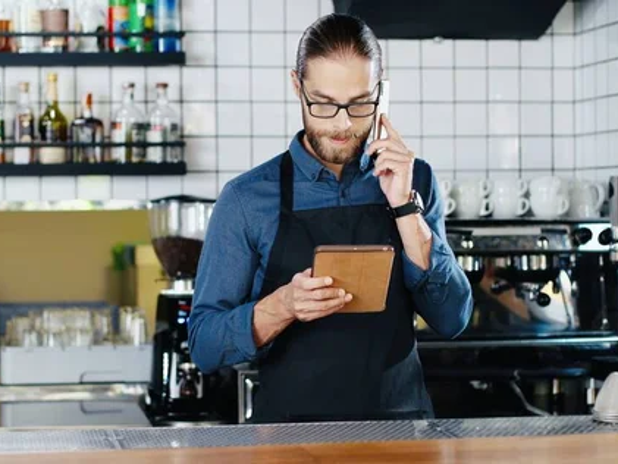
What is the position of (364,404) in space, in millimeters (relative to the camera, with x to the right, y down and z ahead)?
(107, 331, 2613)

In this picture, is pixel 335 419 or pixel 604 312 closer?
pixel 335 419

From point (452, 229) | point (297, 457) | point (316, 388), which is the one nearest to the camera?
point (297, 457)

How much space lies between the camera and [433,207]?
2699 millimetres

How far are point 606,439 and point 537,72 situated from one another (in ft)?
8.99

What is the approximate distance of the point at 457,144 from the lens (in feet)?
15.6

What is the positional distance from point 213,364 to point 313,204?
373mm

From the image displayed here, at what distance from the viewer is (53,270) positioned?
4.51 meters

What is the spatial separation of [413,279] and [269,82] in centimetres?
214

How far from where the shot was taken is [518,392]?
4129 mm

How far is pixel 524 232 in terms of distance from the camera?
4.18 metres

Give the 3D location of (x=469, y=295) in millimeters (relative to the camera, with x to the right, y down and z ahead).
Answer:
(310, 124, 2647)

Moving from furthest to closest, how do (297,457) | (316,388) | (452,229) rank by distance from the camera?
(452,229), (316,388), (297,457)

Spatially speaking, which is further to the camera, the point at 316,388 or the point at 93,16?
the point at 93,16

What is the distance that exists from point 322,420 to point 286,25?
2.27 meters

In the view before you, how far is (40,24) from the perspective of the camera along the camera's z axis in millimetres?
4411

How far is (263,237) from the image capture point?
2.66 m

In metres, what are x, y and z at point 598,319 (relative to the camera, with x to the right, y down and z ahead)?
(0.91, 0.27, 4.30)

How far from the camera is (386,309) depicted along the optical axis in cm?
263

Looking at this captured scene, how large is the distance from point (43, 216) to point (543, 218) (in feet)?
5.38

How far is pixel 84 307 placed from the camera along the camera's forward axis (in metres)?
4.51

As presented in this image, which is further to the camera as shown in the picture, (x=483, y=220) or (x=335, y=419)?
(x=483, y=220)

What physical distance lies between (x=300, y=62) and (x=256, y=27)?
6.81ft
